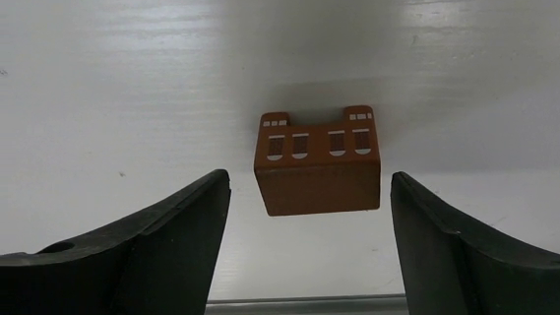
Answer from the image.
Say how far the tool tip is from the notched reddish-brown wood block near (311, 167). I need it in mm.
16 mm.
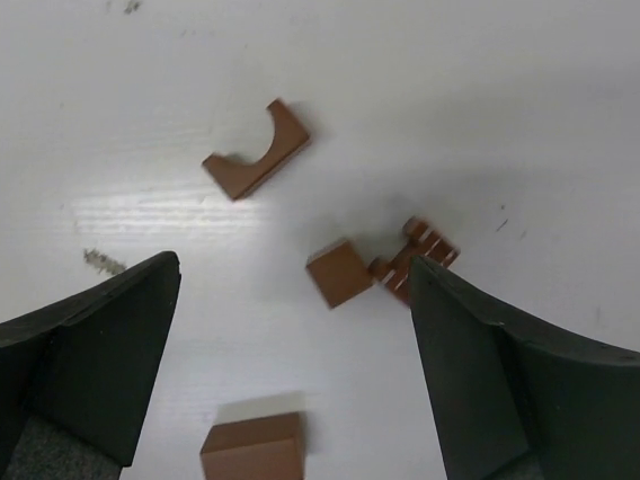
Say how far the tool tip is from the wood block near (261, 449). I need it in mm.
172 mm.
